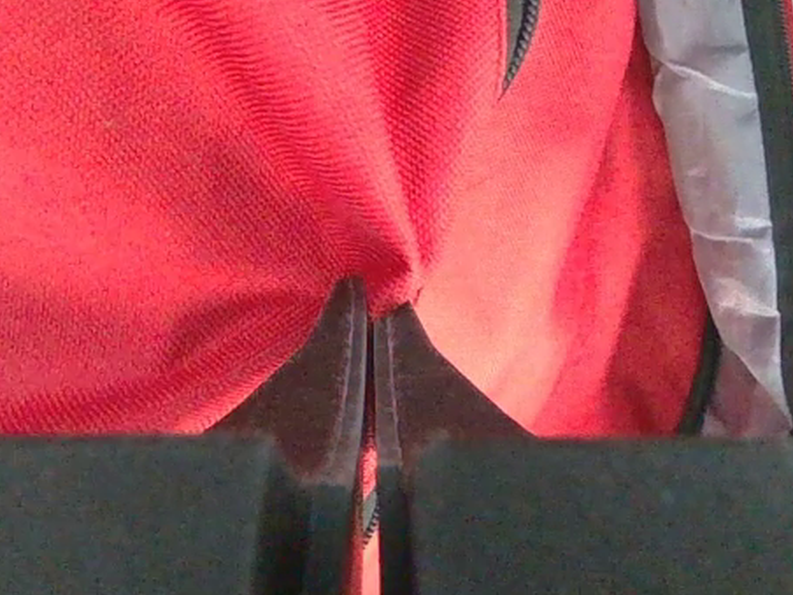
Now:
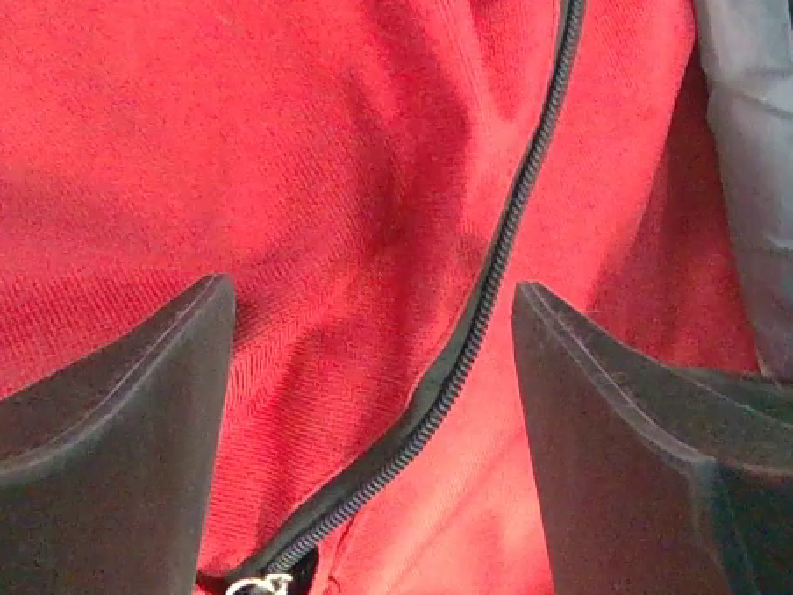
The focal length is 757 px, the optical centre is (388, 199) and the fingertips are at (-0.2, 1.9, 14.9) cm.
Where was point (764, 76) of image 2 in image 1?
[712, 53]
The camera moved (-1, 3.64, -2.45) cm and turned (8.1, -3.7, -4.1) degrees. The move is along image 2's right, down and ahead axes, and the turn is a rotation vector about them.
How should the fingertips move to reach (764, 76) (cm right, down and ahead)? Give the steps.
In image 1: (712, 53)
Lens distortion: small
With the camera's turn undone = (712, 53) rotated by (-8.1, 3.7, 4.1) degrees = (772, 184)
Disparity in y = 184 − 76 = 108 px
Pixels from centre = 184 − 199 = -15 px
Depth = (focal length × move down − pixels from centre × move ahead) / disparity = (757 × 3.64 − (-15) × (-2.45)) / 108 = (2755.48 − 36.75) / 108 = 2718.73 / 108 = 25.2 cm
Right of the camera = (x − centre x) × depth / focal length = (764 − 388) × 25.2 / 757 = 12.5 cm
Down from the camera = (y − centre y) × depth / focal length = (76 − 199) × 25.2 / 757 = -4.1 cm
From the fingertips = (right, down, depth) − fingertips = (12.5, -4.1, 25.2) − (-0.2, 1.9, 14.9) = (12.7, -6.0, 10.3) cm
Is that point where the fingertips would close? no
